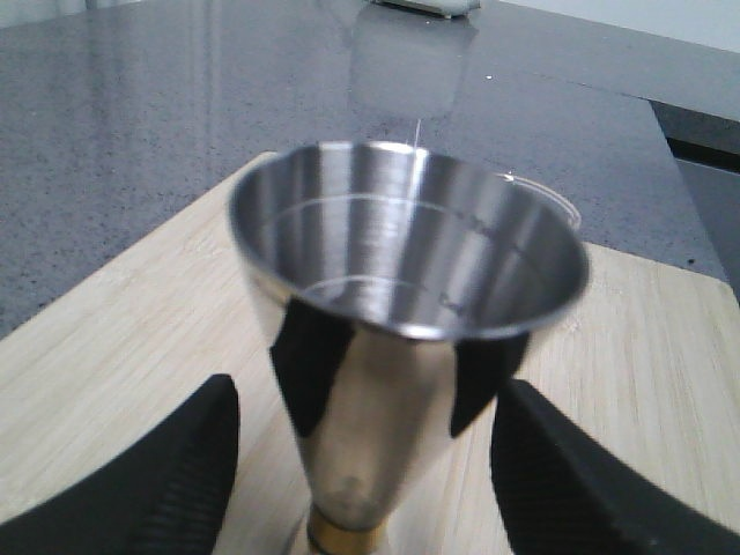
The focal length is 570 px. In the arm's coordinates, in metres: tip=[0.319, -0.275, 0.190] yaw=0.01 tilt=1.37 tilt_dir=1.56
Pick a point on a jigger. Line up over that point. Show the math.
Jigger: pixel (409, 272)
Going straight down, the gripper lands at: (368, 416)
Offset right in the picture ≈ 0.003 m
Offset up in the picture ≈ 0.002 m
Picture right, in the arm's axes = (cos(yaw), sin(yaw)) = (cos(0.01), sin(0.01)) = (1.000, 0.010)
Picture up, in the arm's axes = (-sin(yaw), cos(yaw)) = (-0.010, 1.000)
Move = offset right × picture right + offset up × picture up = 0.003 × (1.000, 0.010) + 0.002 × (-0.010, 1.000) = (0.003, 0.002) m
New position = tip + move = (0.319, -0.275) + (0.003, 0.002) = (0.322, -0.273) m
Length of the move = √(0.003² + 0.002²) = 0.004 m
Already lined up (within 0.02 m)? 0.004 < 0.02, so yes
